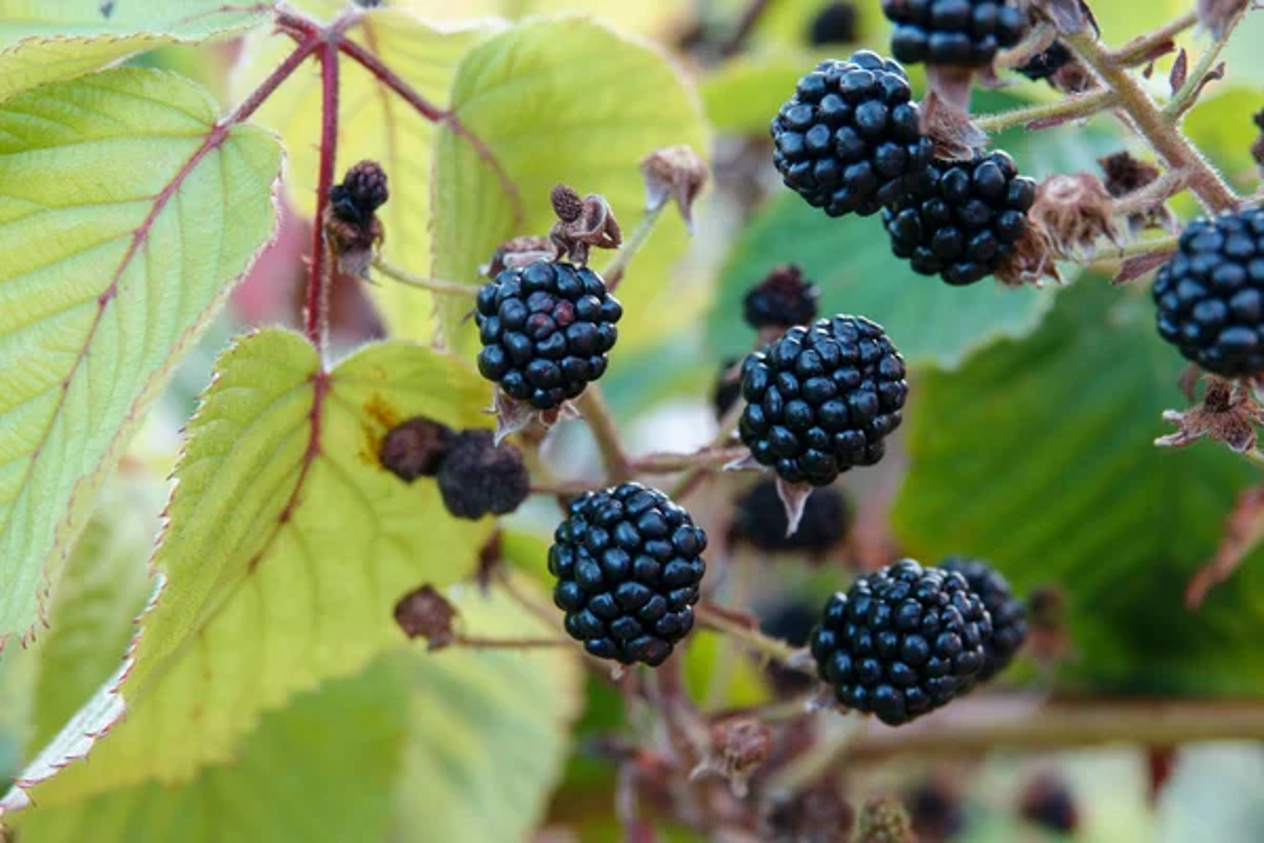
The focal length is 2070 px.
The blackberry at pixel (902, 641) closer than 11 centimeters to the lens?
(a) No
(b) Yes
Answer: (a) No
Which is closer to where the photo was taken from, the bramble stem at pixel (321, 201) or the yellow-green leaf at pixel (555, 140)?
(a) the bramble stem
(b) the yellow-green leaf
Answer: (a) the bramble stem
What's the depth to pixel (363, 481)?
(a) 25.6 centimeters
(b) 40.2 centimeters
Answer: (a) 25.6 centimeters
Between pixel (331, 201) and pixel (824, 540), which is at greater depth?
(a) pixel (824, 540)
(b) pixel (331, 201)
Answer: (a) pixel (824, 540)
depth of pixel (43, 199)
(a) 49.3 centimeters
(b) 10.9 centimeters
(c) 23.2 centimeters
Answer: (c) 23.2 centimeters
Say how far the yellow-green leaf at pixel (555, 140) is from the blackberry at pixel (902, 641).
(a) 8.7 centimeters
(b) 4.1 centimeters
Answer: (a) 8.7 centimeters
